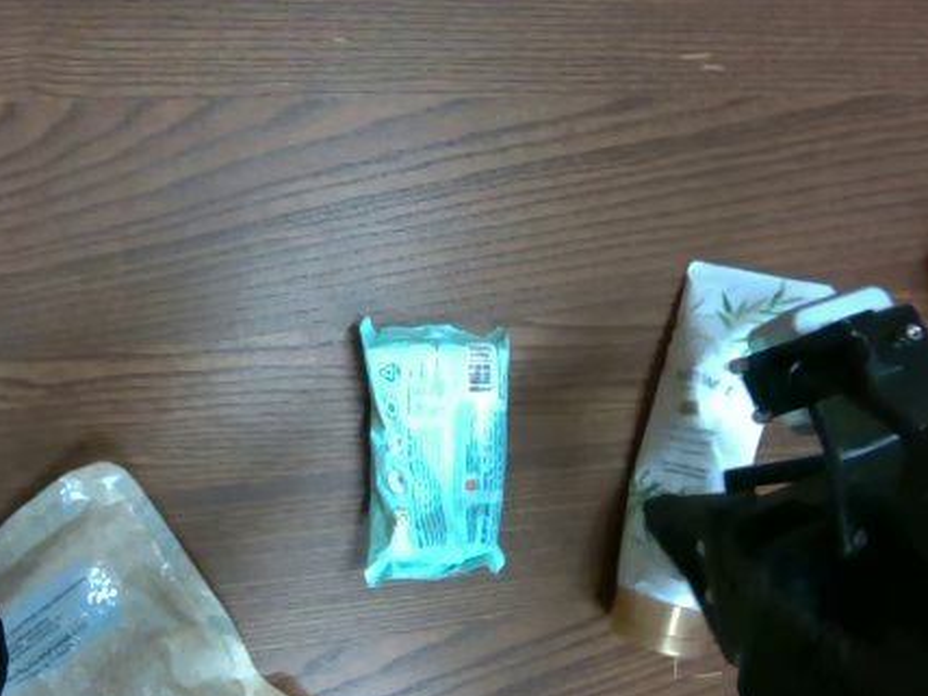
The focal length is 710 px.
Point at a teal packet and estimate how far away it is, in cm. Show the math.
Location: (436, 369)
Edge pixels: (434, 326), (434, 577)
Size in pixels = 577 − 326 = 251 px
Real size ≈ 12.6 cm
Distance from the camera = focal length × real size ÷ size in pixels = 710 × 12.6 ÷ 251 = 35.6 cm
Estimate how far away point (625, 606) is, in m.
0.381
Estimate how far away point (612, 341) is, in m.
0.395
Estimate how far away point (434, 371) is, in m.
0.347
